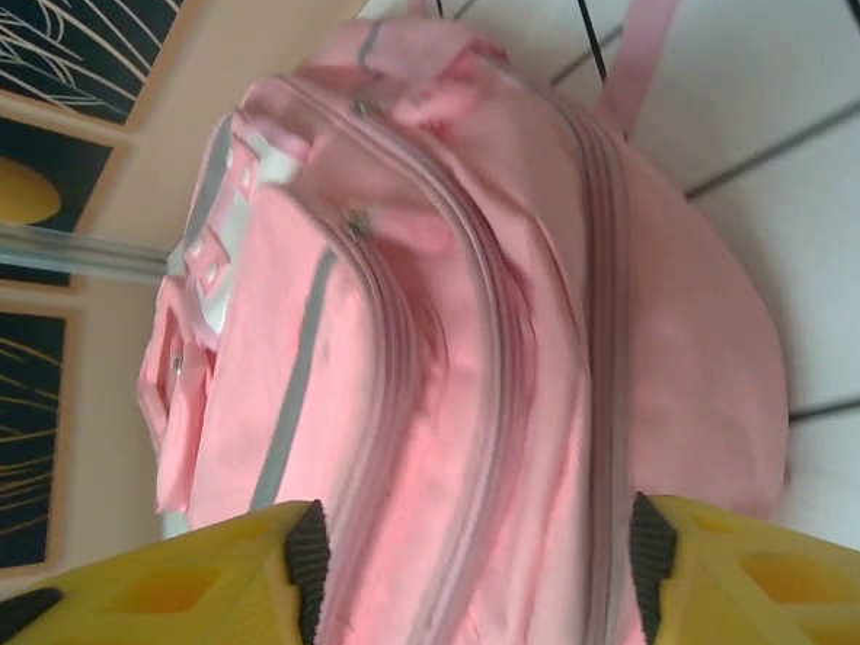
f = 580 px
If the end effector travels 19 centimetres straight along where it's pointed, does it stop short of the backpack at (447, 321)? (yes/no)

No.

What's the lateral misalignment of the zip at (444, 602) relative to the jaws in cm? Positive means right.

-0.9

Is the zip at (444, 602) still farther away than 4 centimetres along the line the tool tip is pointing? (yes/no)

Yes.

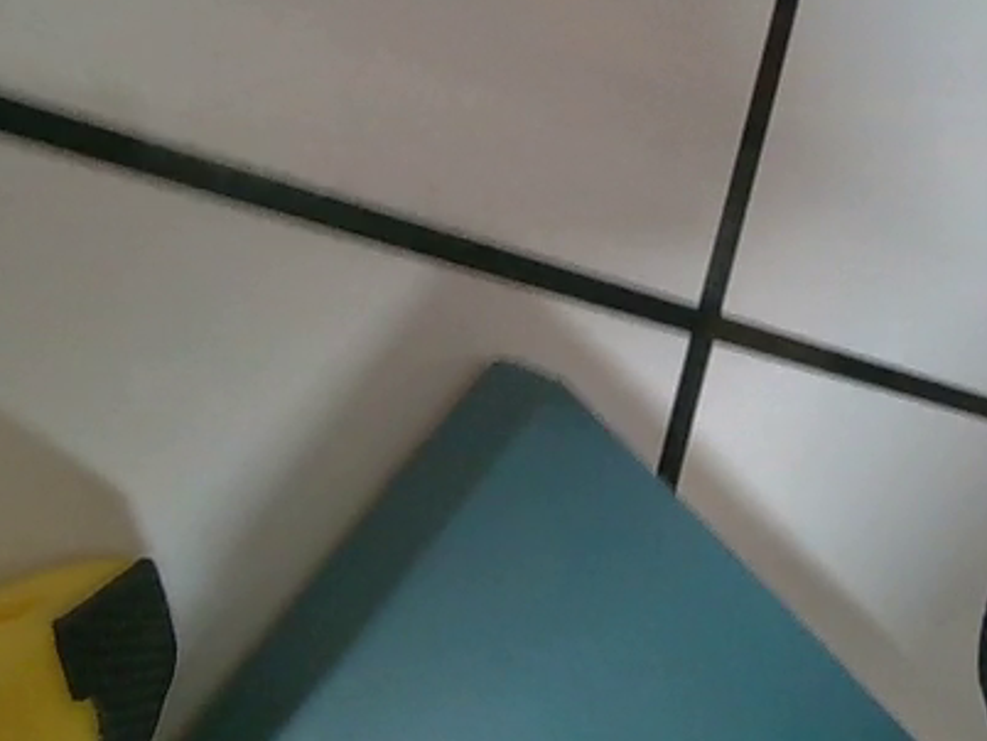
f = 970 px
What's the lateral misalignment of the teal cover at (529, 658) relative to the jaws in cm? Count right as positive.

-0.5

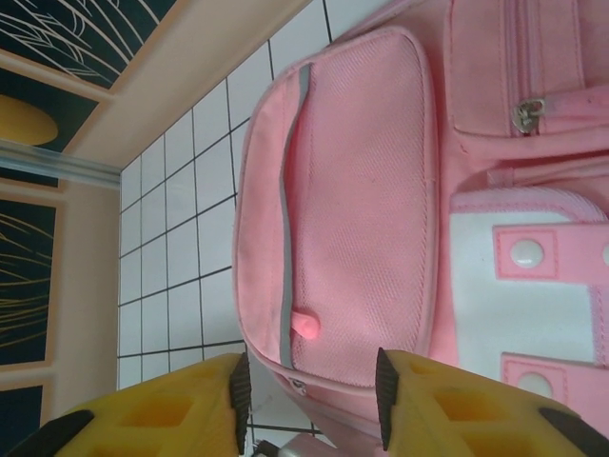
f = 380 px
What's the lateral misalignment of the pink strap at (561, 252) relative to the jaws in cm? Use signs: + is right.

10.4

